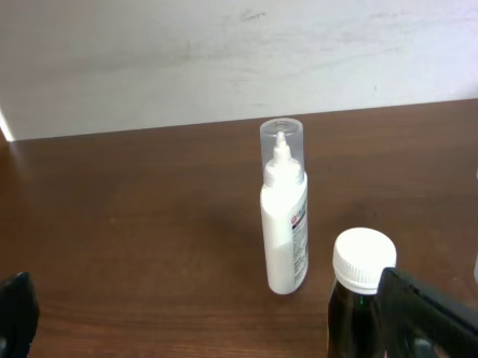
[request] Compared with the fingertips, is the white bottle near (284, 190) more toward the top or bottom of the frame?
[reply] top
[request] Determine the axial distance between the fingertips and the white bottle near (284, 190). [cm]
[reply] 14.2
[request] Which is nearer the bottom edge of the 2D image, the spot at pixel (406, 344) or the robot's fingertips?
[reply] the spot at pixel (406, 344)
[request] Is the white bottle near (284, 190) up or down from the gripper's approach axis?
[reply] down
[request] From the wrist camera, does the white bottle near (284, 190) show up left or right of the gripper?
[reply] right
